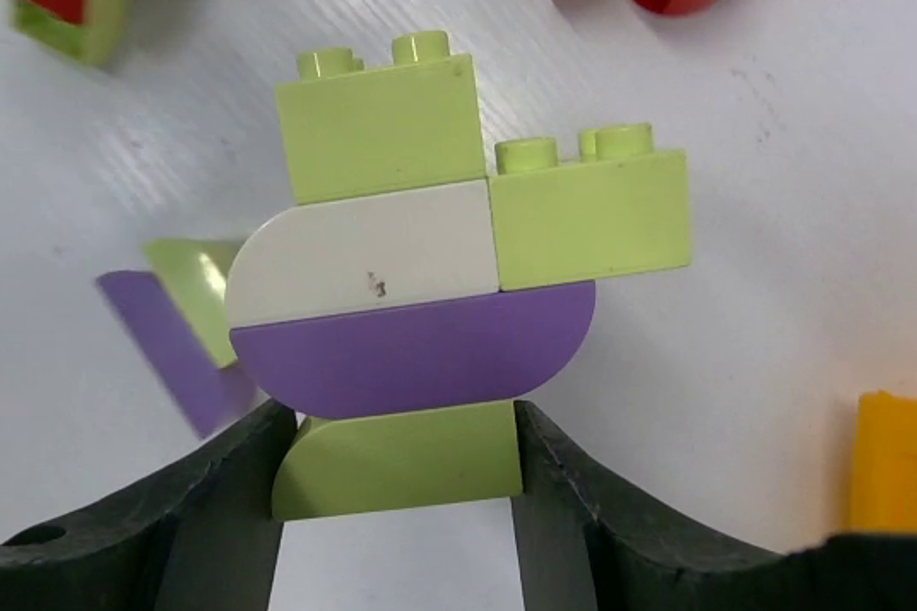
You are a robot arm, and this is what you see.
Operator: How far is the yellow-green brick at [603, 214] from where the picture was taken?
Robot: approx. 0.107 metres
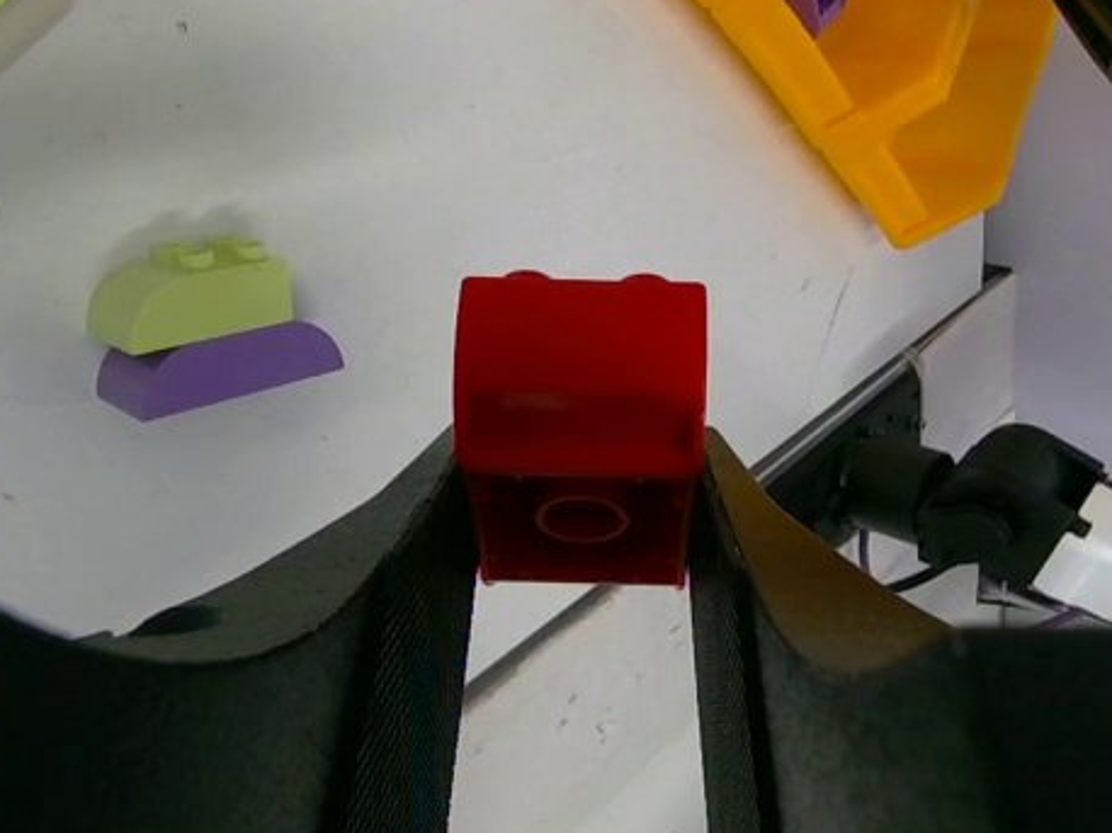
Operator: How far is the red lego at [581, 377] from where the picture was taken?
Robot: approx. 0.114 metres
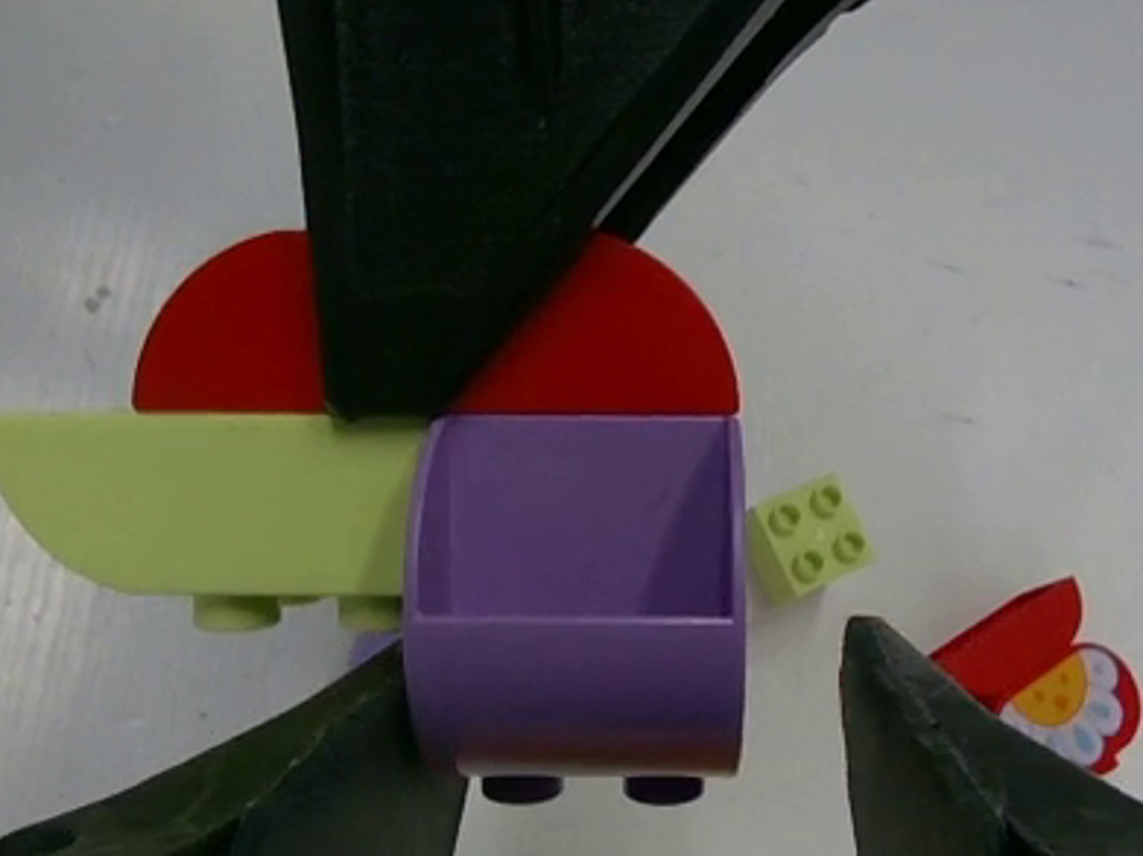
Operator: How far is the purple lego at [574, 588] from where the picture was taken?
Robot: approx. 0.111 metres
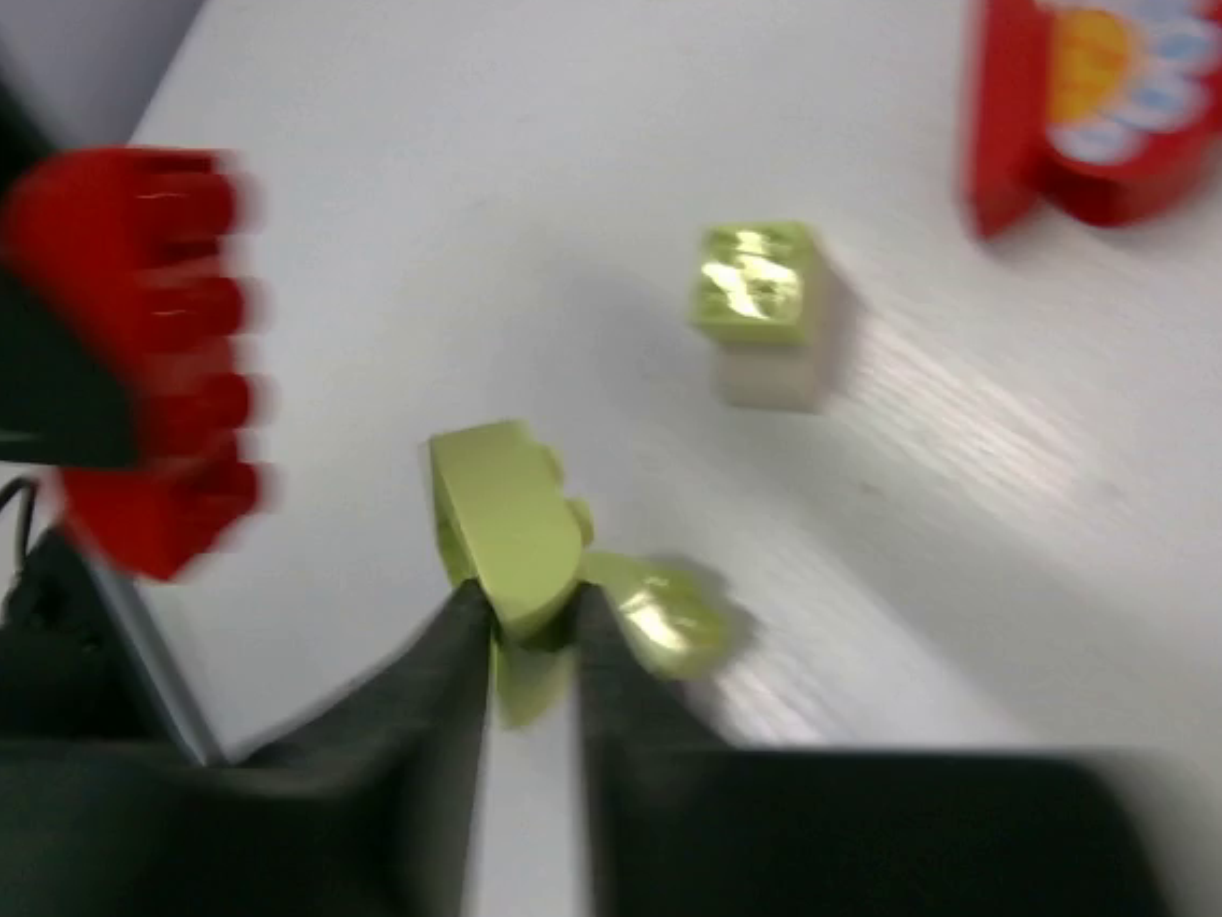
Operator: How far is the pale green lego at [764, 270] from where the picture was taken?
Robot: approx. 0.242 metres
